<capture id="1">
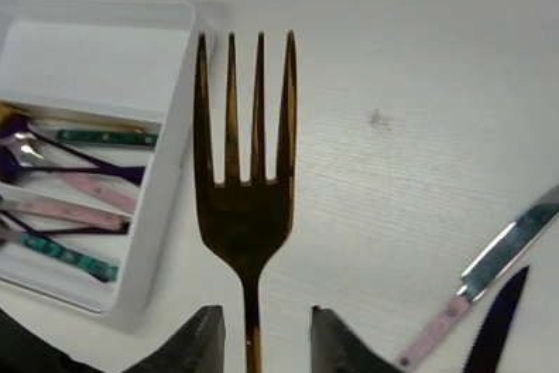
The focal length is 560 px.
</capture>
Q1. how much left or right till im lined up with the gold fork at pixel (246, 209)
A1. 0.5 centimetres to the left.

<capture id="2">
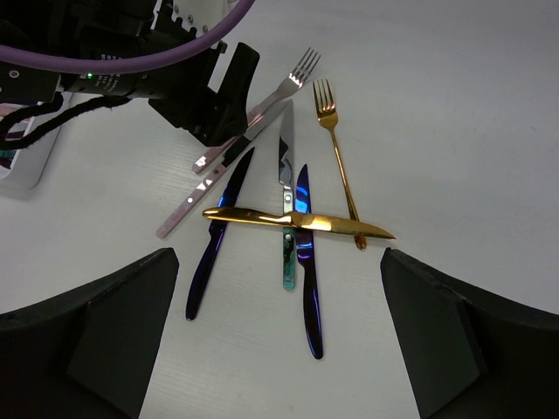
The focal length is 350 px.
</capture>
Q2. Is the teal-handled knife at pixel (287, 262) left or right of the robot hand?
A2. Right.

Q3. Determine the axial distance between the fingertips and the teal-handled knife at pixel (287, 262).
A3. 12.0 centimetres.

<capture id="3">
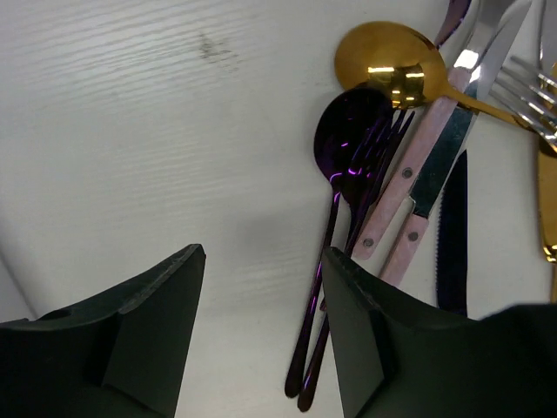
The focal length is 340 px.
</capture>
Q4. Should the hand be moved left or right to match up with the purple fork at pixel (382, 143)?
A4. Right.

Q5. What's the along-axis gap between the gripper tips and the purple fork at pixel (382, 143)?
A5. 5.7 centimetres.

